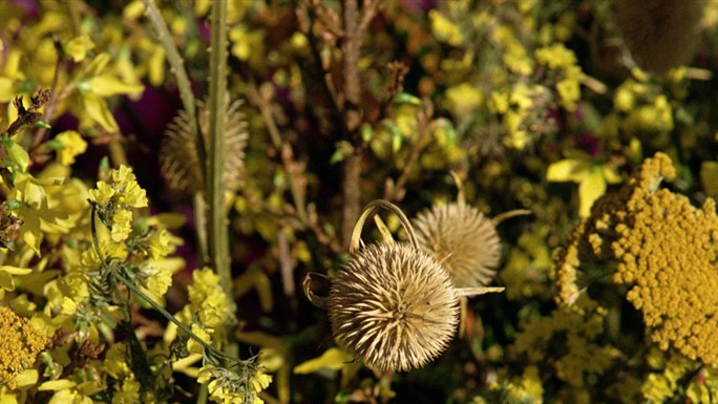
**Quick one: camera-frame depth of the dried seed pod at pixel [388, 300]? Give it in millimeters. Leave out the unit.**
505

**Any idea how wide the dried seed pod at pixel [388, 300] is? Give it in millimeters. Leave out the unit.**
40

